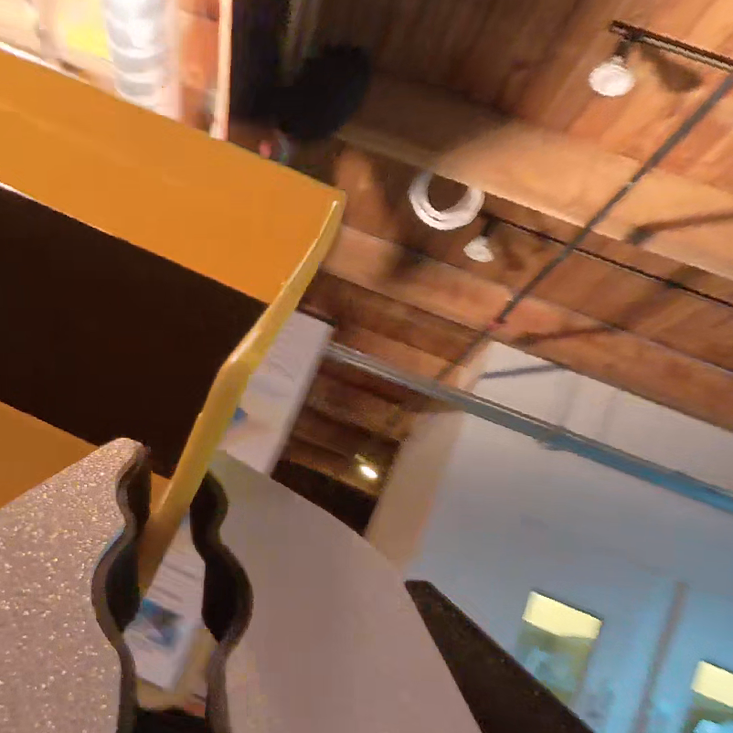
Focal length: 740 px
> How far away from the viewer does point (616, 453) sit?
Around 5.1 m.
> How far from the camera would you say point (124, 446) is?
Around 0.1 m.
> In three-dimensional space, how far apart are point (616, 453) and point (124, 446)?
Around 5.2 m.
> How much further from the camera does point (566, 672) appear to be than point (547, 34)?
Around 1.5 m.
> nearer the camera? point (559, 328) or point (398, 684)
Point (398, 684).
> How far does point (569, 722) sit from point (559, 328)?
Around 4.9 m.
